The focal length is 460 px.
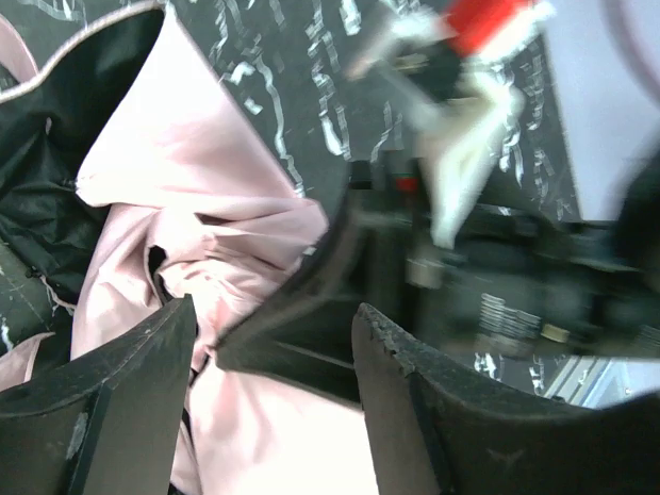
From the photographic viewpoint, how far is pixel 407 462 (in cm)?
9.1

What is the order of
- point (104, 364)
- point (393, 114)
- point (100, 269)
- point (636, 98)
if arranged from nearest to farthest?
point (104, 364)
point (100, 269)
point (393, 114)
point (636, 98)

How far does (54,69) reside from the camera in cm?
17.1

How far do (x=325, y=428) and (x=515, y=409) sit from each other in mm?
171

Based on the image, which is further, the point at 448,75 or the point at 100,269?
the point at 100,269

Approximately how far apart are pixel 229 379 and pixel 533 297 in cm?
13.6

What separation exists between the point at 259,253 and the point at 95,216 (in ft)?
0.26

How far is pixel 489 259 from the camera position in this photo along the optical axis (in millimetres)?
177

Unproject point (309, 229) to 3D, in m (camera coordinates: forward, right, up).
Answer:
(0.243, -0.012, 0.009)

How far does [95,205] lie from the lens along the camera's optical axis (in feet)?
0.62

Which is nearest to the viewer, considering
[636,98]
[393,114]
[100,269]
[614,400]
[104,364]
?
[104,364]

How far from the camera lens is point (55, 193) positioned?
18.6 centimetres

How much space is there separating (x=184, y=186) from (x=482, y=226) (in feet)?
0.44

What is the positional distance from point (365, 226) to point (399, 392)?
0.244 feet

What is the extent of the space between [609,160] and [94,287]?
57.3cm

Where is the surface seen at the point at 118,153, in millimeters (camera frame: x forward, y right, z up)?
(193, -93, 41)

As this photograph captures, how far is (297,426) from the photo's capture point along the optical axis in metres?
0.21

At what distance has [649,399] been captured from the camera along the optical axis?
0.04m

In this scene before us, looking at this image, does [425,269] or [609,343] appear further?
[609,343]

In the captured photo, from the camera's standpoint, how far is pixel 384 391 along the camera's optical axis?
10.9 cm

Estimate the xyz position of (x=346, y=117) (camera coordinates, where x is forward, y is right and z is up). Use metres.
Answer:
(0.324, 0.011, 0.090)

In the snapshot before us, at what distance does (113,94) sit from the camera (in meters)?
0.19
